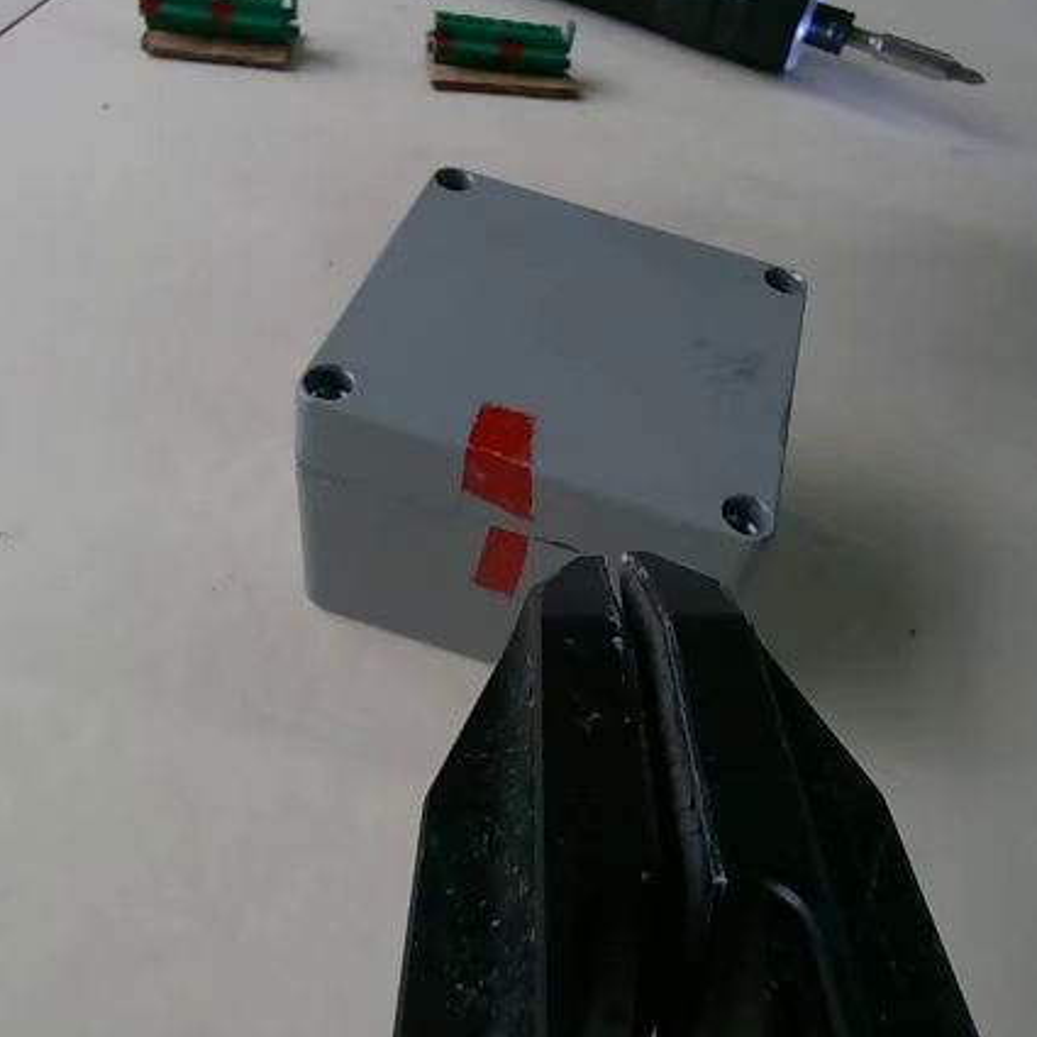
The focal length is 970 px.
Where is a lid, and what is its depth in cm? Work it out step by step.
Position in the image: (564, 342)
Endpoints: (346, 309), (781, 437)
Apparent span = √((781 − 346)² + (437 − 309)²) = 453 px
Actual span ≈ 7.5 cm
Depth = focal length × actual span ÷ apparent span = 970 × 7.5 ÷ 453 = 16.1 cm
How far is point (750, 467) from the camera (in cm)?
15.3
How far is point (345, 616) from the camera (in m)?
0.19
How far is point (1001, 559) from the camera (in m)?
0.22
